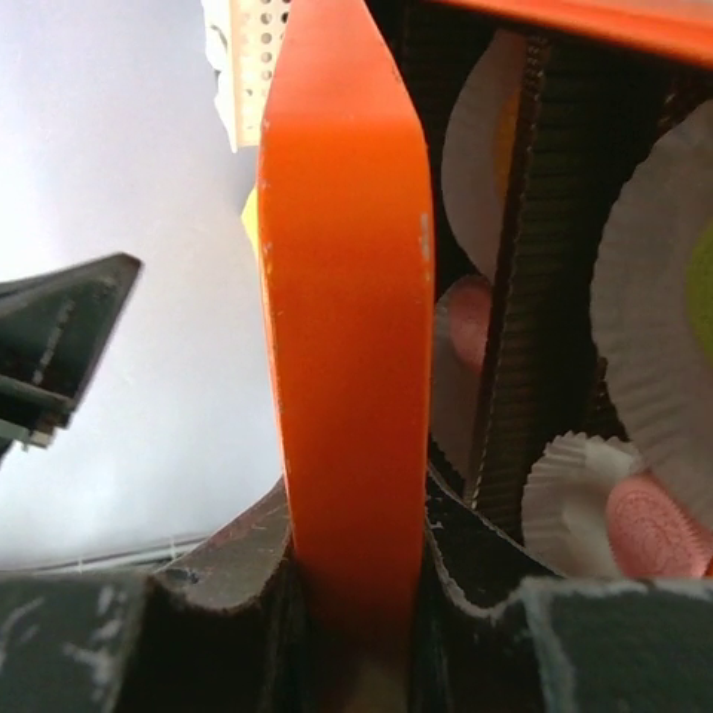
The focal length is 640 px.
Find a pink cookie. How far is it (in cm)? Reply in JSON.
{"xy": [473, 290], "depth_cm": 28.7}
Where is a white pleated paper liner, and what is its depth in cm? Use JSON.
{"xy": [477, 137], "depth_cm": 26.5}
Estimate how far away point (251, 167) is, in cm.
75.6
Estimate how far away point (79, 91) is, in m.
0.66
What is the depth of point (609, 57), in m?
0.18
